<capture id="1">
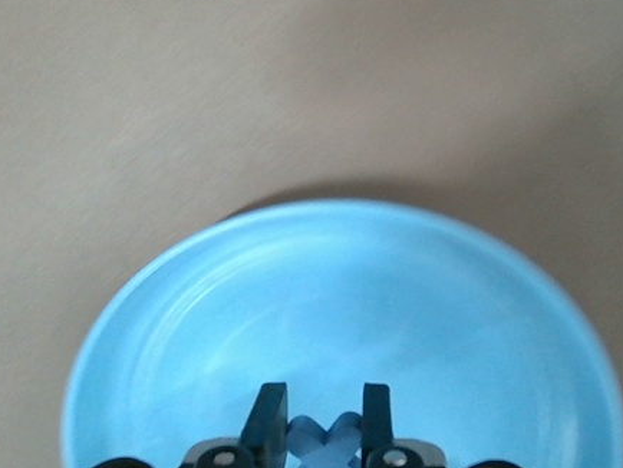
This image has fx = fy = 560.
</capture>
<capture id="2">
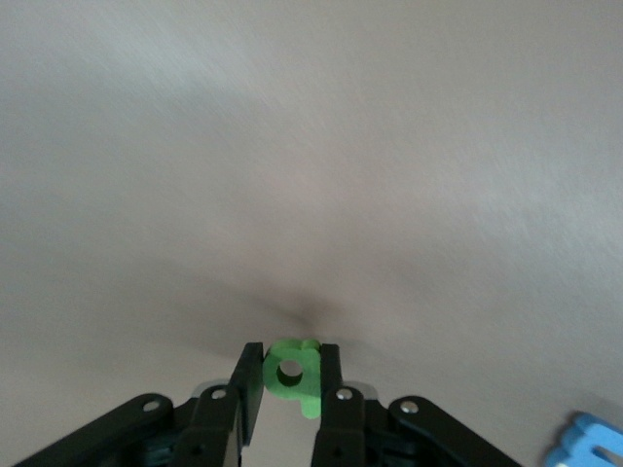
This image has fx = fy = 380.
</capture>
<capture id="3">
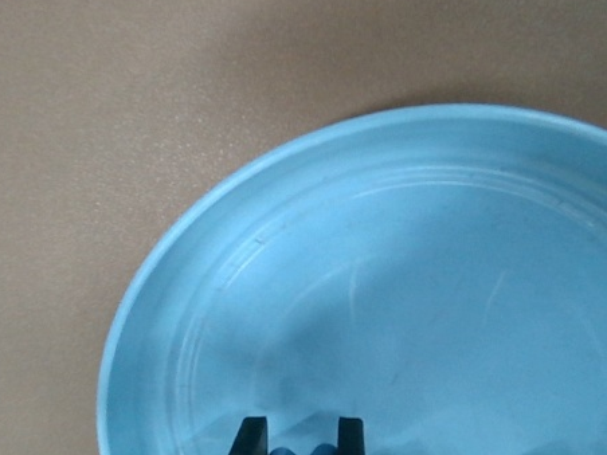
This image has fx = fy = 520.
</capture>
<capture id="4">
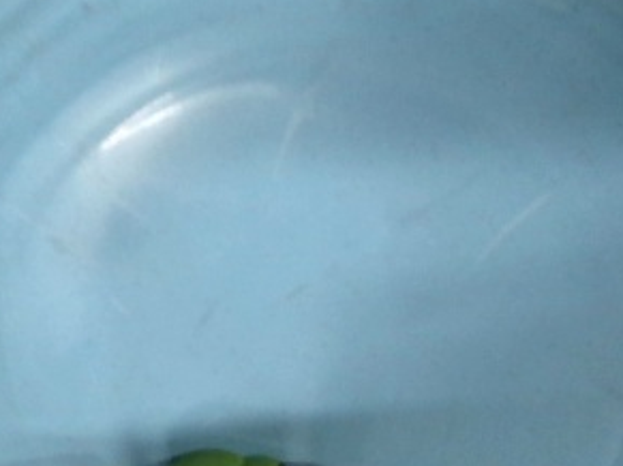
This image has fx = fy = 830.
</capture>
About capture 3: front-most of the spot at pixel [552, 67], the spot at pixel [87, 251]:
the spot at pixel [552, 67]
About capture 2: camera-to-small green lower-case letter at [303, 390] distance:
15 centimetres
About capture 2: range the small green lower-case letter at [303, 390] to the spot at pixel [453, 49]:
15 centimetres
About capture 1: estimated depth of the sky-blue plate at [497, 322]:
20 centimetres
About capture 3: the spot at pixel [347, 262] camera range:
16 centimetres
